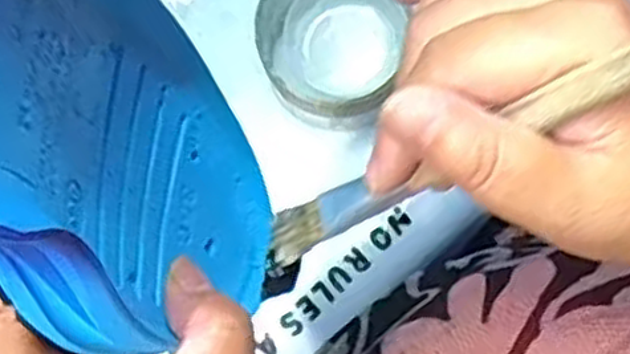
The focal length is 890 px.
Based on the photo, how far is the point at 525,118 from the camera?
0.227m

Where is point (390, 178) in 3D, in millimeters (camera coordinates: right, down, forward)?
(21, 0, 250)

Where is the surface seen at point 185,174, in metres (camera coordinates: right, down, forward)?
(-0.041, -0.001, 0.284)

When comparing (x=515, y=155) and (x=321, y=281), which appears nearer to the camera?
(x=515, y=155)

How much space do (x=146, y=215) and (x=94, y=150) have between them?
35mm

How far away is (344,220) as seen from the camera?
284mm

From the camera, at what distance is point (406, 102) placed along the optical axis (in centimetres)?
22.3

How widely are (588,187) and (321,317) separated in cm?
27.4

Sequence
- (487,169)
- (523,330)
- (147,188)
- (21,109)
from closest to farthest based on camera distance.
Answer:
(21,109) < (487,169) < (147,188) < (523,330)

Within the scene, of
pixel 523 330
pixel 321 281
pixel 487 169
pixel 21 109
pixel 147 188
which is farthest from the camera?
pixel 321 281

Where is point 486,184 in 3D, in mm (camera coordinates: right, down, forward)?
(43, 2, 223)

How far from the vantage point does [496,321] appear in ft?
1.111

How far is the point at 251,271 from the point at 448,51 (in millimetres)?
120

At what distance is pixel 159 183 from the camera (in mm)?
270

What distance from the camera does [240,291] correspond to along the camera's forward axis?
0.309 metres

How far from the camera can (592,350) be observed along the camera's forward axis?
0.307 meters

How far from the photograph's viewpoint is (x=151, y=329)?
256 millimetres

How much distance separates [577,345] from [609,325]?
0.015 metres

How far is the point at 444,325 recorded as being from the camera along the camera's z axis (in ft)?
1.157

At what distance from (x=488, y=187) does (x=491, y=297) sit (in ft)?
0.460

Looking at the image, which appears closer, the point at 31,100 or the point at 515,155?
the point at 31,100

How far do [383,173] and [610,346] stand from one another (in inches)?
4.66

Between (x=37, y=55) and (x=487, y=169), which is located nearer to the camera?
(x=37, y=55)
